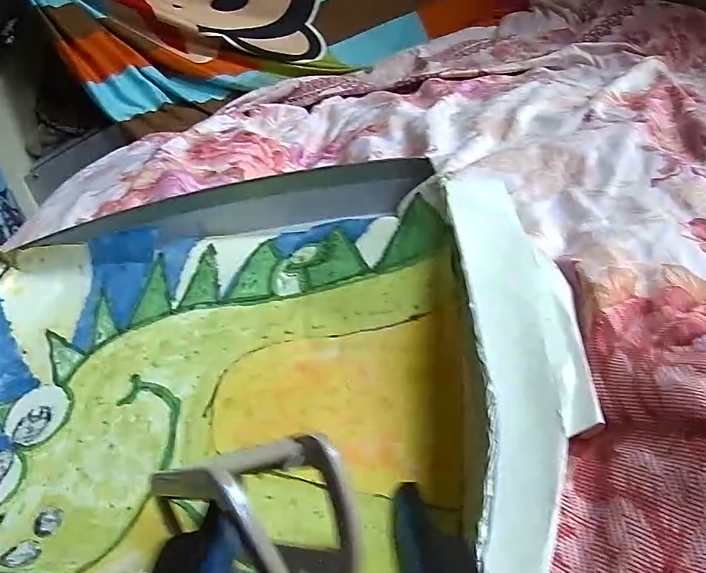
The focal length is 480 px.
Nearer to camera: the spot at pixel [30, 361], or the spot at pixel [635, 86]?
the spot at pixel [30, 361]

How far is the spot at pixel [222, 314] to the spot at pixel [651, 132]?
around 432mm

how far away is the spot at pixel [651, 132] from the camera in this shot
around 396mm

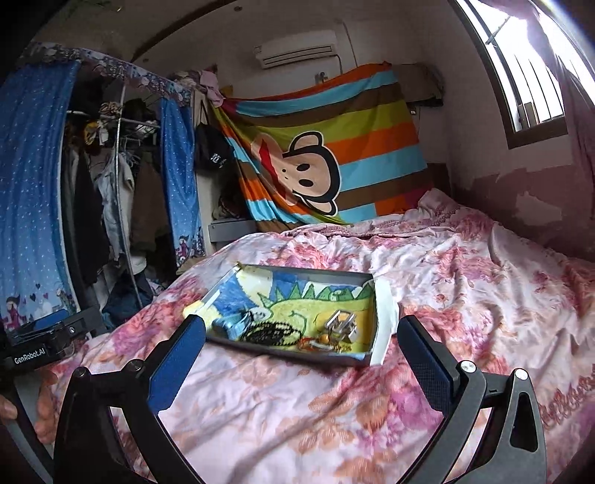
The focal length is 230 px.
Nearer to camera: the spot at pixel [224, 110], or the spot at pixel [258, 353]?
the spot at pixel [258, 353]

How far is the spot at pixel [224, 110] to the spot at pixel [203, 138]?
around 424mm

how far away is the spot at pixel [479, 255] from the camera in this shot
around 686mm

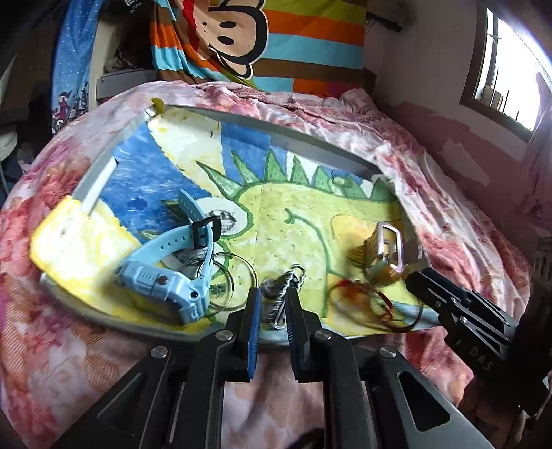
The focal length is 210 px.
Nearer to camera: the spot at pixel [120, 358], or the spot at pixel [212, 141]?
the spot at pixel [120, 358]

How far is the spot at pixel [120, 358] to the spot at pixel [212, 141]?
around 246mm

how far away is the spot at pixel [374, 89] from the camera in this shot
around 1330mm

